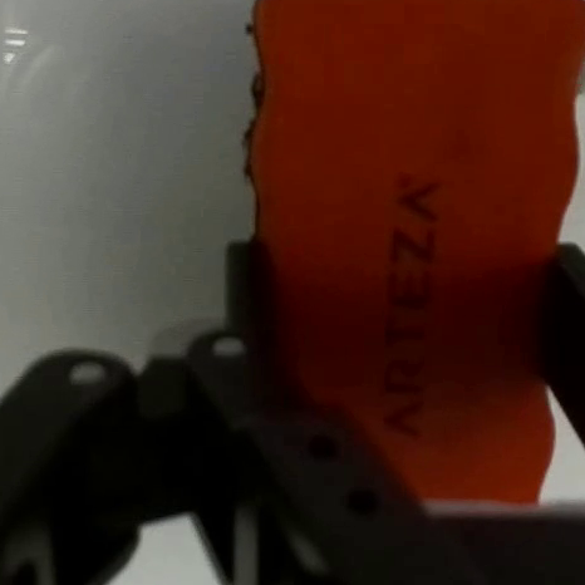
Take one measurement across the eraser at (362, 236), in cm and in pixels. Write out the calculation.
True span ≈ 5.0 cm
Opposite edges: (255, 231), (555, 246)
Span in the image = √((555 − 255)² + (246 − 231)²) = 300 px
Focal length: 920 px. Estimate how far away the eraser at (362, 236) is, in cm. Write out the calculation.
Depth = focal length × true span / span in the image = 920 × 5.0 / 300 = 15.3 cm
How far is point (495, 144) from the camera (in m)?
0.15
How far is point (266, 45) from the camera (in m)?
0.14
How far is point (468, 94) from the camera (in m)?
0.15
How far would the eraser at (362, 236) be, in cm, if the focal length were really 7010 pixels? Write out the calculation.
Depth = focal length × true span / span in the image = 7010 × 5.0 / 300 = 116.8 cm
